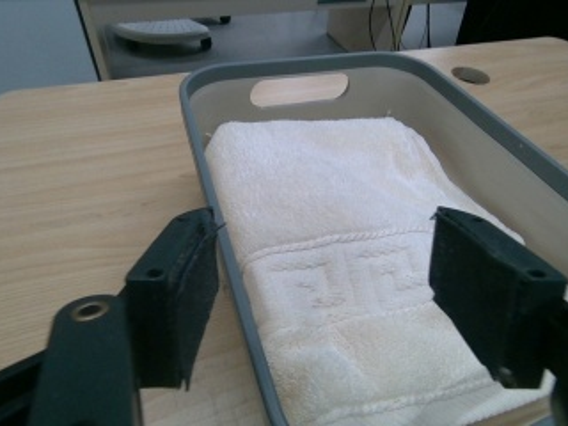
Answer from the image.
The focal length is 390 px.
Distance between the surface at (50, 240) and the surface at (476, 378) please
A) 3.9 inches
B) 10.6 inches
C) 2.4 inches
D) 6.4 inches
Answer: B)
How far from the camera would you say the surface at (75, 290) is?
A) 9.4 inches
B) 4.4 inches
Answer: A)
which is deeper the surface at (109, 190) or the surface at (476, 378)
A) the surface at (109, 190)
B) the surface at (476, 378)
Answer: A)
